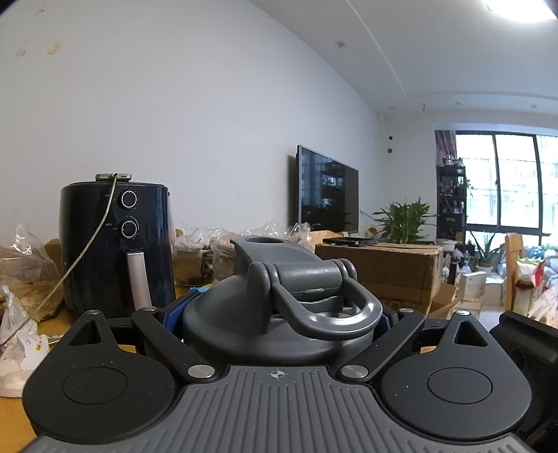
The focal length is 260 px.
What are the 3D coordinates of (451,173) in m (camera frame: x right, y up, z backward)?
(2.223, 0.795, -2.724)

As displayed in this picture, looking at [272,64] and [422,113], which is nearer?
[272,64]

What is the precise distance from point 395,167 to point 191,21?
2.874 m

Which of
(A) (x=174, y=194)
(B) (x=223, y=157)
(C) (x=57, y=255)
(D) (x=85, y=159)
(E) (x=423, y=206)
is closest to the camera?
(C) (x=57, y=255)

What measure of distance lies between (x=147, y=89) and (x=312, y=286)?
1121 mm

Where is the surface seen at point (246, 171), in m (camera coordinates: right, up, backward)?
(-0.165, 0.335, -1.341)

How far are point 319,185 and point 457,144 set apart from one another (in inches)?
97.65

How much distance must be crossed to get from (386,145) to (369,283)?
3.157 meters

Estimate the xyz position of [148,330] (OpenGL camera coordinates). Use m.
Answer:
(-0.045, -0.033, -0.079)

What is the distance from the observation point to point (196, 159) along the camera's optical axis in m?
1.092

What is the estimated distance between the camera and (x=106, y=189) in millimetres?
408

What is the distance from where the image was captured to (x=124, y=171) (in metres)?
0.836

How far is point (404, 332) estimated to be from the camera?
7.9cm

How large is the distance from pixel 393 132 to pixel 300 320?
354.6 cm

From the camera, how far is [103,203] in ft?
1.329

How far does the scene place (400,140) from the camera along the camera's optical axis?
2.949 m

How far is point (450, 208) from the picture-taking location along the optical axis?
2752mm

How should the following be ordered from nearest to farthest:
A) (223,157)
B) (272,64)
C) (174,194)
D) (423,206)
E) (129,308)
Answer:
1. (129,308)
2. (174,194)
3. (223,157)
4. (272,64)
5. (423,206)

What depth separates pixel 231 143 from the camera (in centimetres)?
123.9

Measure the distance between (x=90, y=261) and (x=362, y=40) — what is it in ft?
7.430

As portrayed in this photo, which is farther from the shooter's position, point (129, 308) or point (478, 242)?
point (478, 242)

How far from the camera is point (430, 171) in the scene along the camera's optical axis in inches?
110.17

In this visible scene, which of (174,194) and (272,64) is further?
(272,64)
